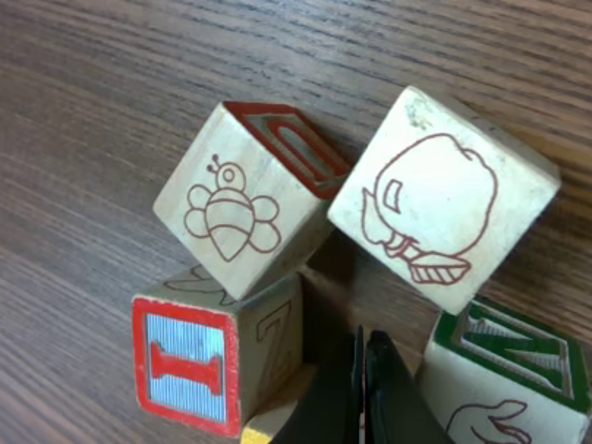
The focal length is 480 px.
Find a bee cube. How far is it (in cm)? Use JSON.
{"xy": [258, 175], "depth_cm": 9.2}
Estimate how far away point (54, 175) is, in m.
0.15
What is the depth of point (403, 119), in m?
0.08
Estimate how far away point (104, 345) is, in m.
0.16
